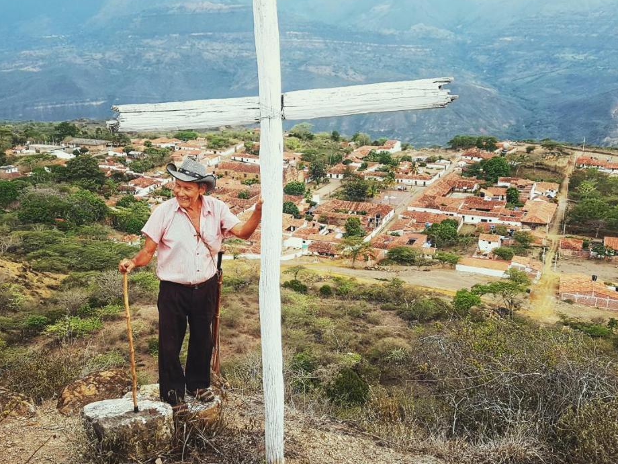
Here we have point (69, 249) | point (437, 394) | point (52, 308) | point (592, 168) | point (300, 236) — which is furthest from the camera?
point (592, 168)

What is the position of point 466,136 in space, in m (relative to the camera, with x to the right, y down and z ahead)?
(17.10, -10.36, 56.13)

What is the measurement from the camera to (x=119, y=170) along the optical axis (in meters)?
36.4

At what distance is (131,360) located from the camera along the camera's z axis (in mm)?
3197

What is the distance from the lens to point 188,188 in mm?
3182

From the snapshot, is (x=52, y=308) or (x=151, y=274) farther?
(x=151, y=274)

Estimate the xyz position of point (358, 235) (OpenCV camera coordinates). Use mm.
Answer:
(2798, 163, 29354)

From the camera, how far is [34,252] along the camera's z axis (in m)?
17.4

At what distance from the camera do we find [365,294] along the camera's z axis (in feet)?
59.4

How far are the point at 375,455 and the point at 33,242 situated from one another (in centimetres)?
1801

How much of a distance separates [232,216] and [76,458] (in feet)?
5.82

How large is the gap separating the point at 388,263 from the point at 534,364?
20.4 m

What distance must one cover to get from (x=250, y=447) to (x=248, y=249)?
22.3 meters

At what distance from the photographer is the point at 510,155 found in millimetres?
47742

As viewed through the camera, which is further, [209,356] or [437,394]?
[437,394]

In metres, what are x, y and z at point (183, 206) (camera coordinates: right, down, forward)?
(-0.79, -0.16, 3.22)

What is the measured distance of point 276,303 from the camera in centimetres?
306

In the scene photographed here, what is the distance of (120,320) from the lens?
1193 cm

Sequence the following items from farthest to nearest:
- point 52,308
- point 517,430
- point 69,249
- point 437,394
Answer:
point 69,249 > point 52,308 > point 437,394 > point 517,430

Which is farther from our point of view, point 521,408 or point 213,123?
point 521,408

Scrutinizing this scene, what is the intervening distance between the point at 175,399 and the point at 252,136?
56046 millimetres

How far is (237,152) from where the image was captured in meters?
49.2

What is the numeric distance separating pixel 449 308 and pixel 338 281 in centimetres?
486
